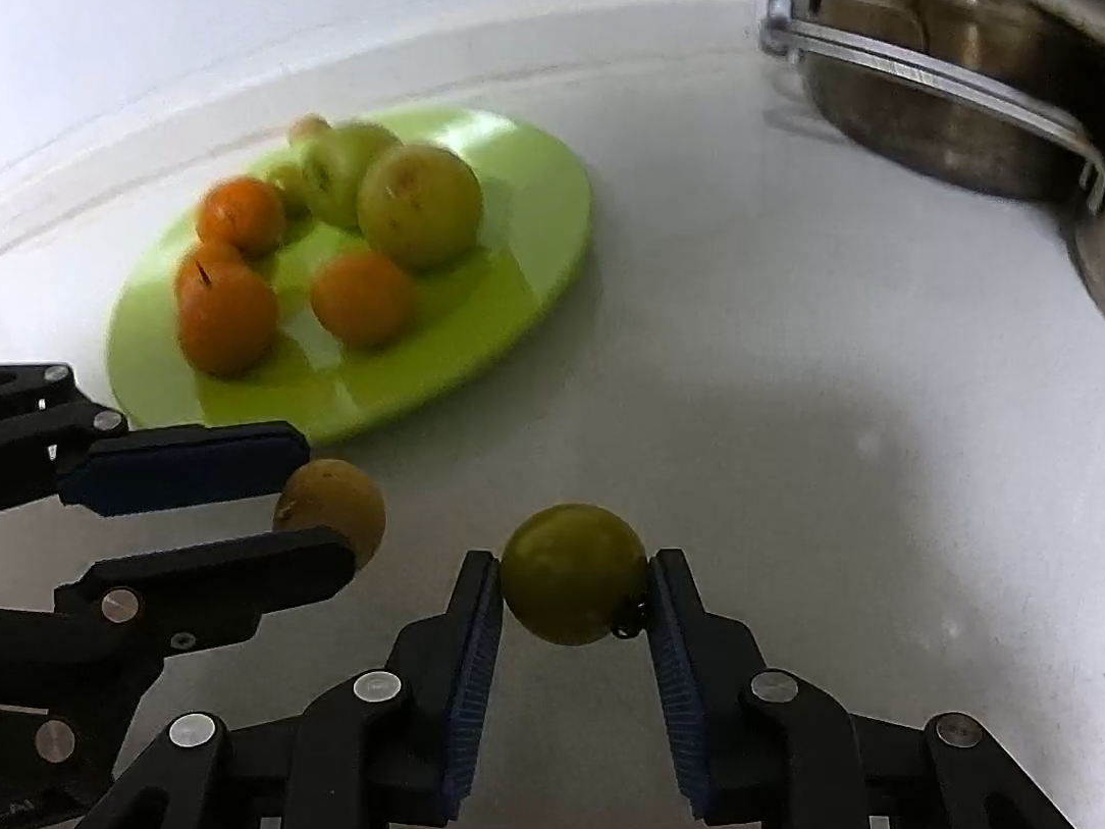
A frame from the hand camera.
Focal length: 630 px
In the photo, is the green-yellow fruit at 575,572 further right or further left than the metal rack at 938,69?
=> left
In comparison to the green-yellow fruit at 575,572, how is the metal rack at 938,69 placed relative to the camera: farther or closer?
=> farther
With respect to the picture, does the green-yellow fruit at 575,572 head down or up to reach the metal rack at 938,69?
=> up
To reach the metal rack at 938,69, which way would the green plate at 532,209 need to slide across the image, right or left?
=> right
